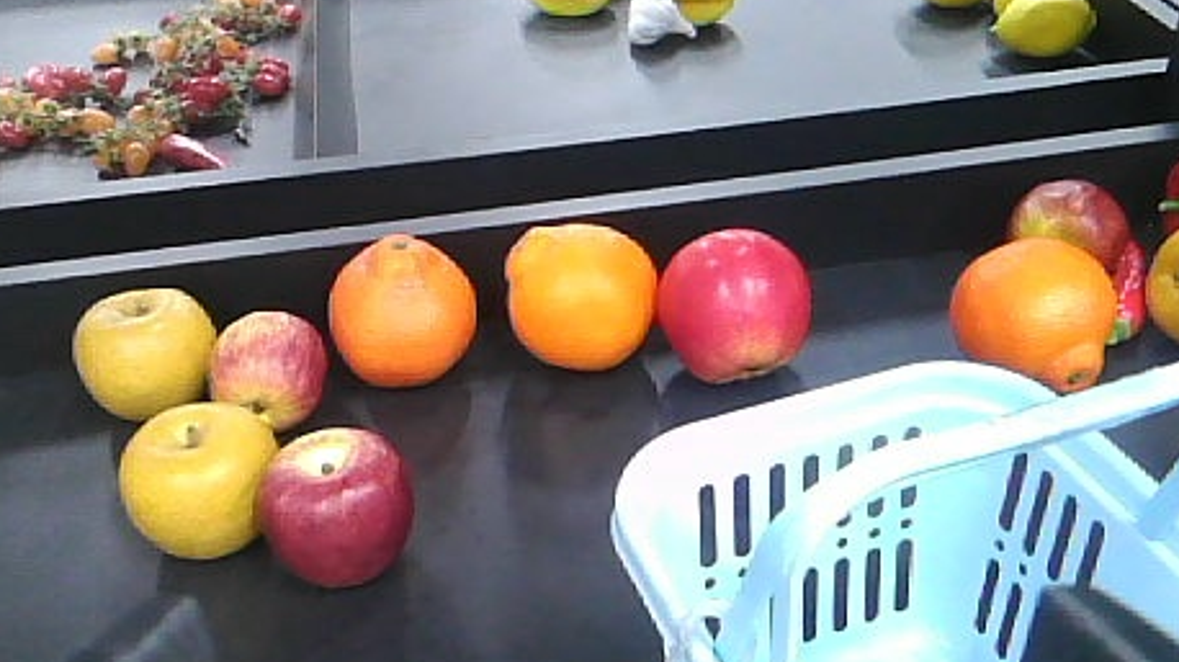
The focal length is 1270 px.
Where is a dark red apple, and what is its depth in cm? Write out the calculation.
Position in the image: (1077, 212)
Endpoints: (1020, 201), (1131, 235)
Span in pixels = √((1131 − 1020)² + (235 − 201)²) = 116 px
True span ≈ 7.3 cm
Distance from the camera = focal length × true span / span in pixels = 1270 × 7.3 / 116 = 79.9 cm
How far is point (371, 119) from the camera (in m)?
1.13
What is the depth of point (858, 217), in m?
0.88
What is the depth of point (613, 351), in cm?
78.5
